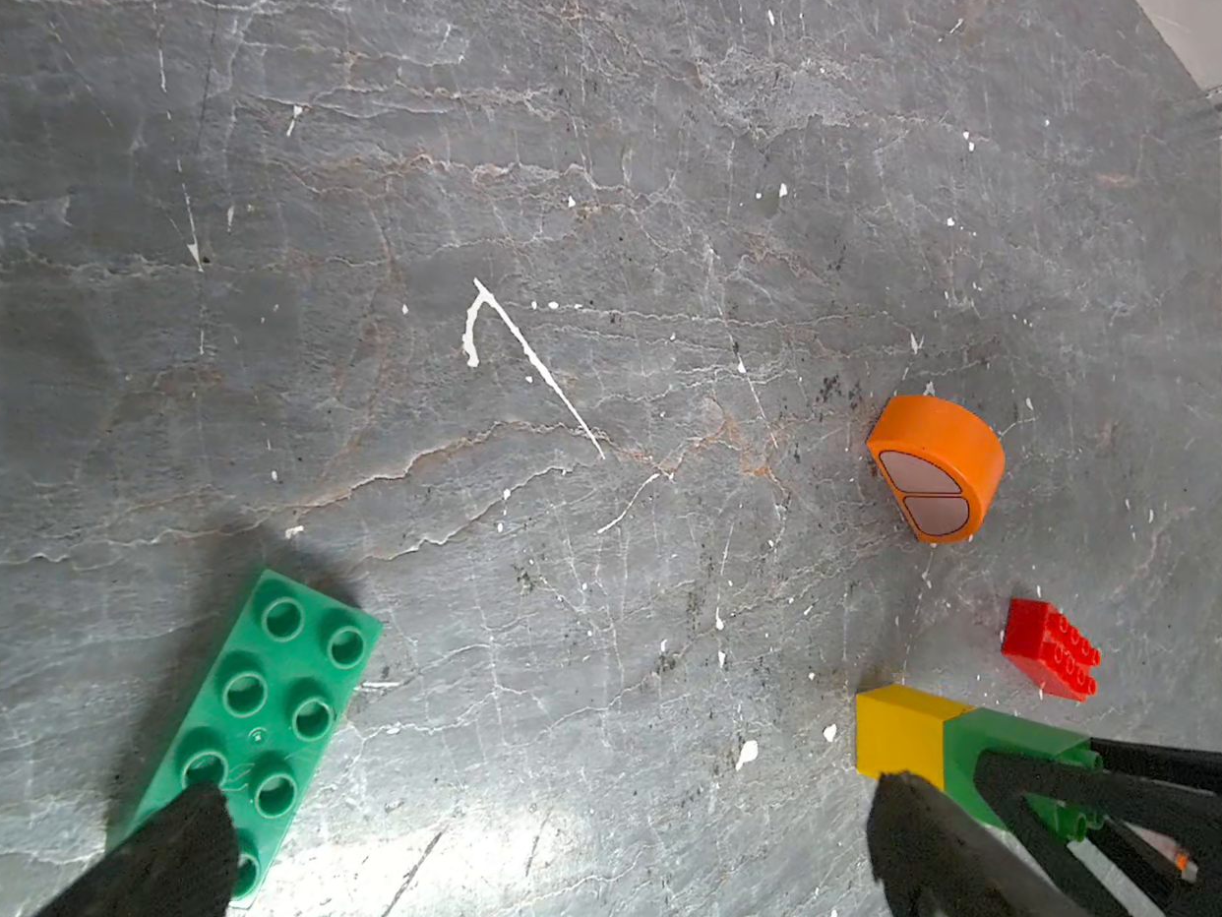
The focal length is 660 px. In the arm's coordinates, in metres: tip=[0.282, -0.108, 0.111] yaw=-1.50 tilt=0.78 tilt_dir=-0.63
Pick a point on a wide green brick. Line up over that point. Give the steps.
Wide green brick: pixel (264, 723)
Spot straight below the gripper: (360, 684)
Gap right in the image: about -0.027 m
Gap up in the image: about -0.002 m
Image right, in the arm's axes = (cos(yaw), sin(yaw)) = (cos(-1.50), sin(-1.50)) = (0.071, -0.997)
Image up, in the arm's axes = (-sin(yaw), cos(yaw)) = (0.997, 0.071)
Move = gap right * image right + gap up * image up = -0.027 * (0.071, -0.997) + (-0.002) * (0.997, 0.071) = (-0.004, 0.027) m
New position = tip + move = (0.282, -0.108) + (-0.004, 0.027) = (0.278, -0.081) m
Distance to move = sqrt((-0.004)^2 + 0.027^2) = 0.027 m
Lined up already (within 0.02 m)? 0.027 >= 0.02, so no
